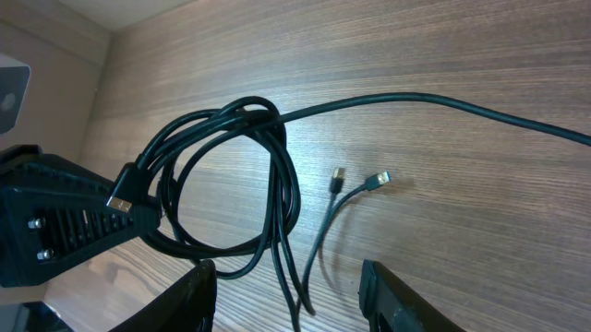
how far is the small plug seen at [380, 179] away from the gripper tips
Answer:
My estimate: 0.286 metres.
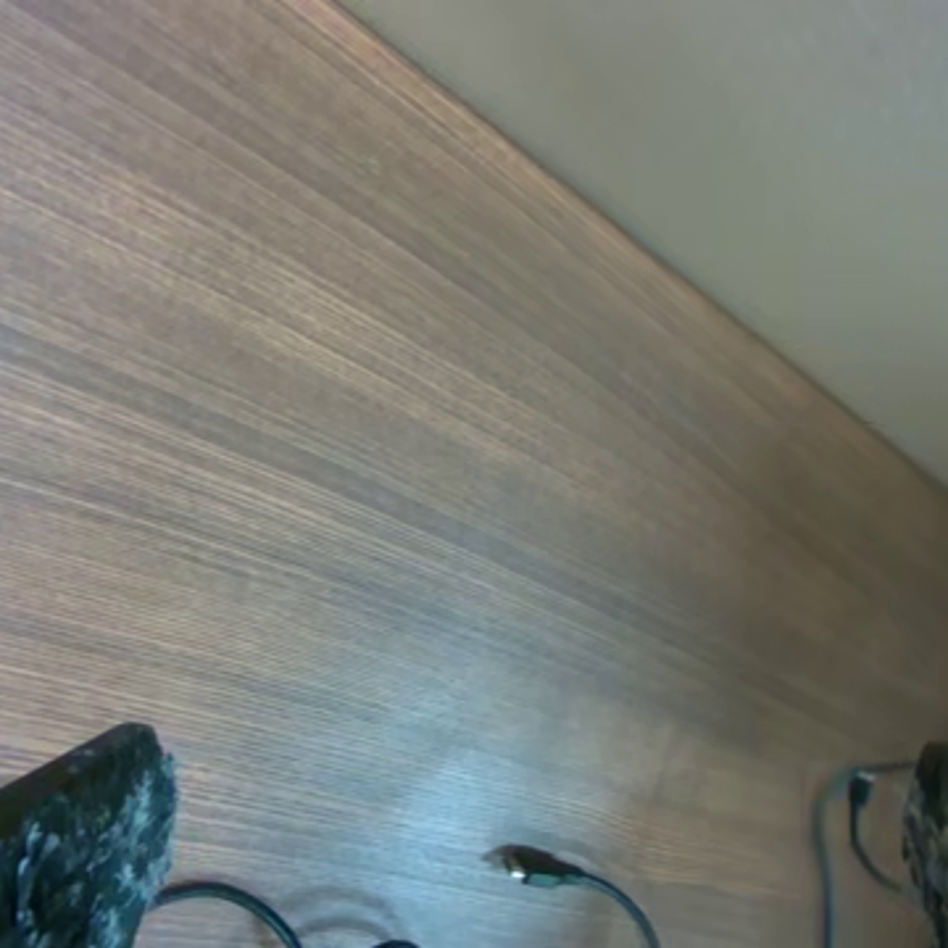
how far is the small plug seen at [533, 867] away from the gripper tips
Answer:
My estimate: 0.425 metres.
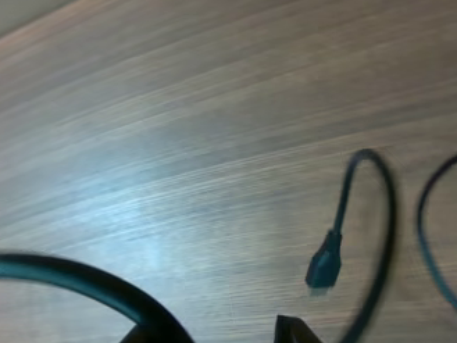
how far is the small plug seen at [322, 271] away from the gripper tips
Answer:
My estimate: 0.291 metres.
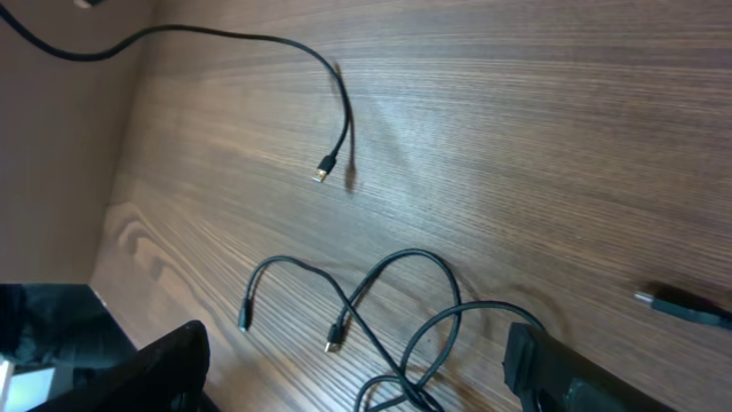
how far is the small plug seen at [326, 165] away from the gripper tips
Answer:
My estimate: 0.349 metres.
